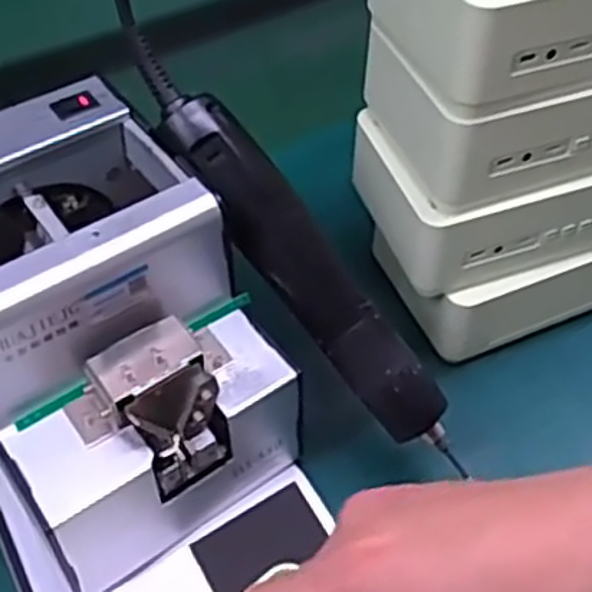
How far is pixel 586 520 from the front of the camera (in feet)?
0.895

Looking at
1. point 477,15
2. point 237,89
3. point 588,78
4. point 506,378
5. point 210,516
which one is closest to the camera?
point 477,15

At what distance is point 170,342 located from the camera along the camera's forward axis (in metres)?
0.388

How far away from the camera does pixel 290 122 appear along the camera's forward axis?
2.060 feet

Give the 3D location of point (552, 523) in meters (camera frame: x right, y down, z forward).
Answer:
(0.081, 0.072, 0.274)

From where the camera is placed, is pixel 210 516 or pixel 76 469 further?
pixel 210 516

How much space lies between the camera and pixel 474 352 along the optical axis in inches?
19.30

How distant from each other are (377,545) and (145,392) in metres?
0.138

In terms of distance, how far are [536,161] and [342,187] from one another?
15.5cm

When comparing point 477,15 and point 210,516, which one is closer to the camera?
point 477,15

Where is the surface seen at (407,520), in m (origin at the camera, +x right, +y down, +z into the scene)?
(0.036, 0.072, 0.281)

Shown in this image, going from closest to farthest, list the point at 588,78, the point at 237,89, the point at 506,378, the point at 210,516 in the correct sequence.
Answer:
the point at 588,78 < the point at 210,516 < the point at 506,378 < the point at 237,89

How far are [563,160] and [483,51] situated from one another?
9.7cm

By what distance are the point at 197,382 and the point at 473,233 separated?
0.161m

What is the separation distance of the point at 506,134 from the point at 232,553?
24.2 cm

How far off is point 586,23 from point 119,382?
0.260 metres

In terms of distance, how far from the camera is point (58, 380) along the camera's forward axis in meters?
0.396

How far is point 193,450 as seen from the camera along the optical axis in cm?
39.2

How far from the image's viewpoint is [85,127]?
0.424 metres

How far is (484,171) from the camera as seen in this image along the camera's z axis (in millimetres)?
410

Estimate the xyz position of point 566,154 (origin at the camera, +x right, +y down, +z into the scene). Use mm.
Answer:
(138, -72, 426)

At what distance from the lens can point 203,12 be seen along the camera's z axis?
87.2 cm

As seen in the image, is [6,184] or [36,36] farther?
[36,36]
